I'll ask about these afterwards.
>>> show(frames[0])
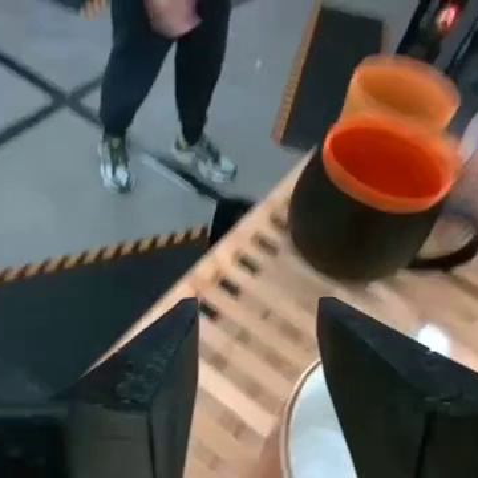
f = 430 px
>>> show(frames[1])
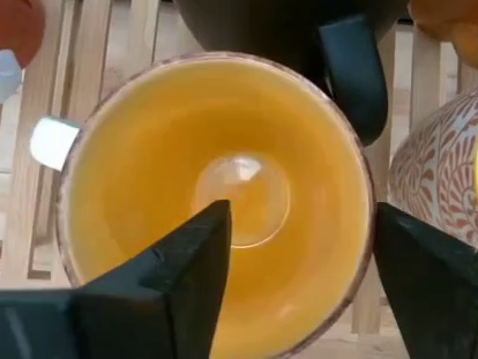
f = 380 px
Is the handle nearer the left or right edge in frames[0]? right
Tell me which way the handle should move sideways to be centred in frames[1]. left
